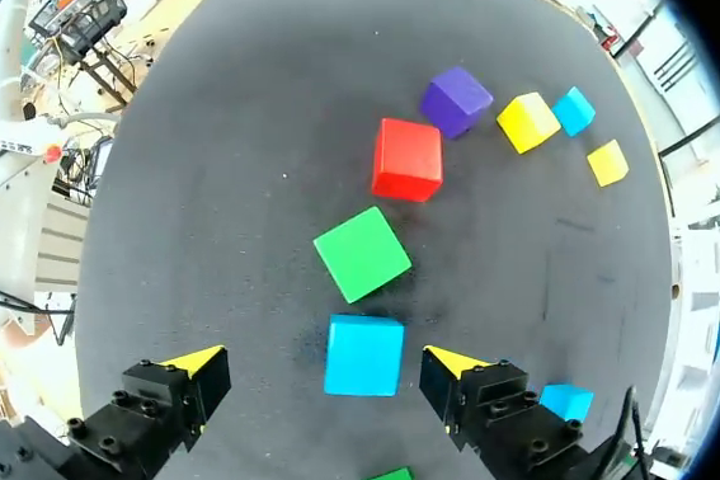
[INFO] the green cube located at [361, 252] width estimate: 29 mm.
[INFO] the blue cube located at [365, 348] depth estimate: 99 mm.
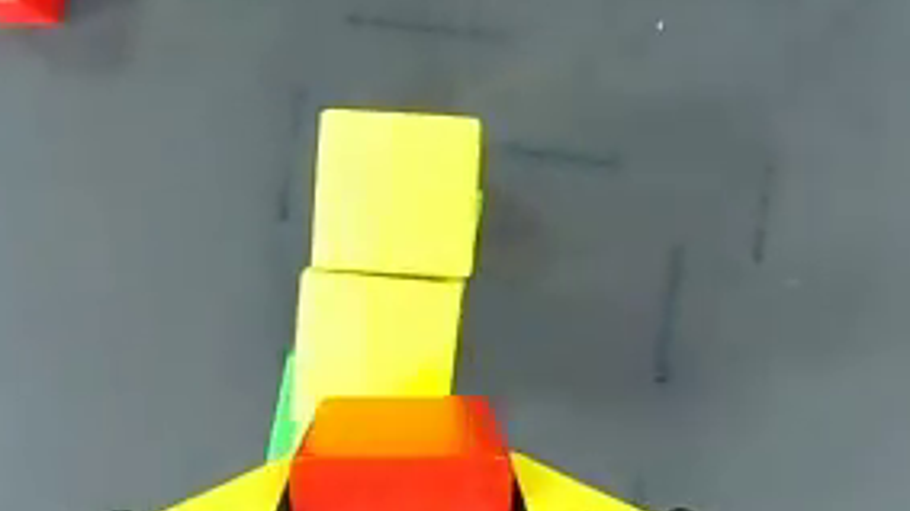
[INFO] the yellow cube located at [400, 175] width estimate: 30 mm.
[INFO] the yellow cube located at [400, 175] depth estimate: 127 mm.
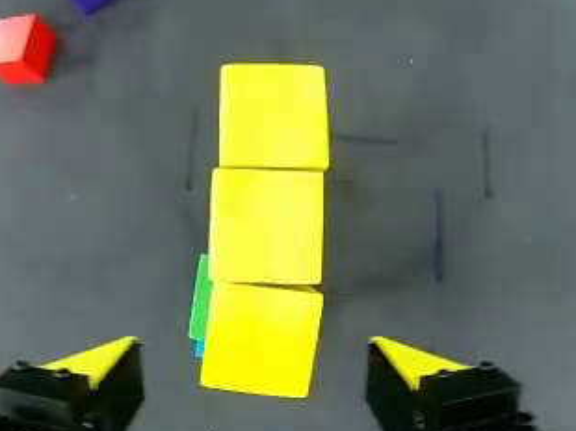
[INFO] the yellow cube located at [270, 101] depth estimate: 107 mm.
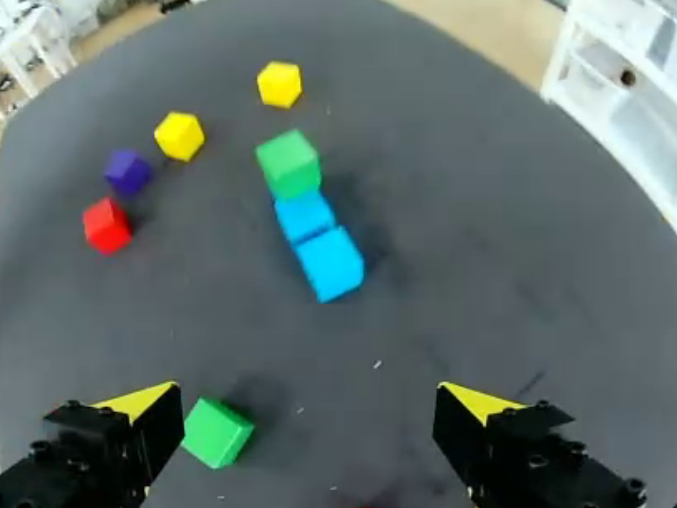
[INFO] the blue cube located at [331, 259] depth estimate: 208 mm.
